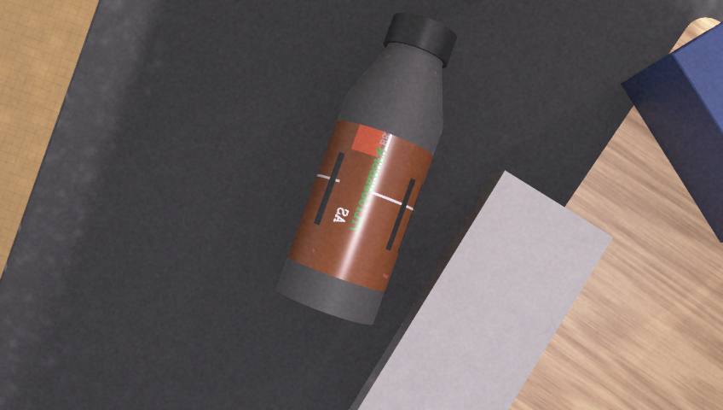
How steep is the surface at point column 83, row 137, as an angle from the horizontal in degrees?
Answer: 0°.
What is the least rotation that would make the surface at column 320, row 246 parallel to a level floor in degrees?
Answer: 26°.
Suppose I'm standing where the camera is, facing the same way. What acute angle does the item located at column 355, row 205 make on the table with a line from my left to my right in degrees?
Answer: 70°.
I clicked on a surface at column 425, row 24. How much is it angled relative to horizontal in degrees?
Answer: 1°.
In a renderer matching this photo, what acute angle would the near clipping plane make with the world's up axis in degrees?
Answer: 88°.
